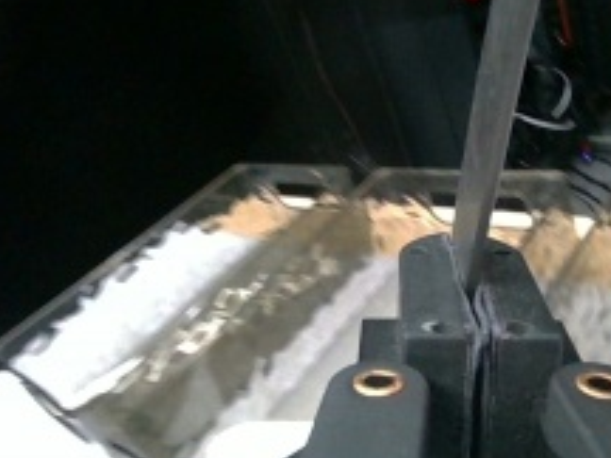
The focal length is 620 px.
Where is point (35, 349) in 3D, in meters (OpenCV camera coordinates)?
(-0.198, 0.090, 0.488)

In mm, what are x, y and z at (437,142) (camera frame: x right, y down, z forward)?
(340, -222, 1550)

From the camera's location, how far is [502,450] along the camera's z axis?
2.99 inches

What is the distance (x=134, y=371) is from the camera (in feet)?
1.26

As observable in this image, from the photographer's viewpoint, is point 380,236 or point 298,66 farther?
point 298,66

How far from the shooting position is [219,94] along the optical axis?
4.374ft

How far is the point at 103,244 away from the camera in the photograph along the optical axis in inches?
45.47

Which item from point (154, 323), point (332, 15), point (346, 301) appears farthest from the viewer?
point (332, 15)

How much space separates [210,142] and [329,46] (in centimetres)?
42.2

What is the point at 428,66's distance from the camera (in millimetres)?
1444

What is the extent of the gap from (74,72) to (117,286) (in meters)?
0.71

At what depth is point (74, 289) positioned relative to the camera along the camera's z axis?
51.0 centimetres

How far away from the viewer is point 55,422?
1.674 ft

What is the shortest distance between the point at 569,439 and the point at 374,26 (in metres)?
1.48

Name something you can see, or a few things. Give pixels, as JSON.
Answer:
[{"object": "smoked clear plastic bins", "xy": [261, 253]}]

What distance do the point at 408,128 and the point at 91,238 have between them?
811 millimetres

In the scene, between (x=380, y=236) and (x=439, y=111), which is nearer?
(x=380, y=236)

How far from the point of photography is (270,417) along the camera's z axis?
40.4cm
